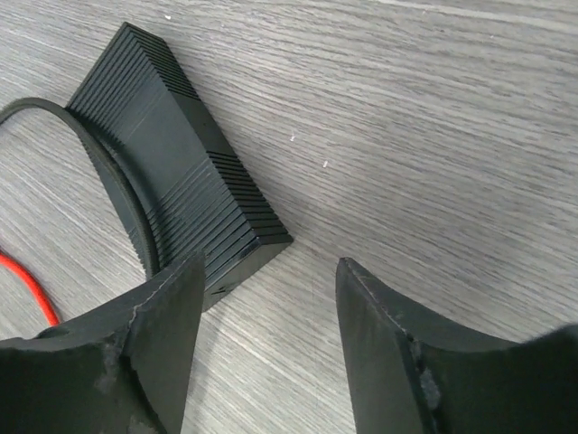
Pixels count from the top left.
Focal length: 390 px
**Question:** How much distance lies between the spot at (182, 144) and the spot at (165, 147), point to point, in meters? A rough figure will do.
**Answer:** 0.01 m.

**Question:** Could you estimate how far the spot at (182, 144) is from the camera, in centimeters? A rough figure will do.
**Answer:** 18 cm.

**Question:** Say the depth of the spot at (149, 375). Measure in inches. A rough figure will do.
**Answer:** 3 in.

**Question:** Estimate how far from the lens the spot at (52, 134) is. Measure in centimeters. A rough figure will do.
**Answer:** 27 cm.

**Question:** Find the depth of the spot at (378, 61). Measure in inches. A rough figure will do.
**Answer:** 6 in.

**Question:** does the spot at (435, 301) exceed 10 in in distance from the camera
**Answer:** Nope.

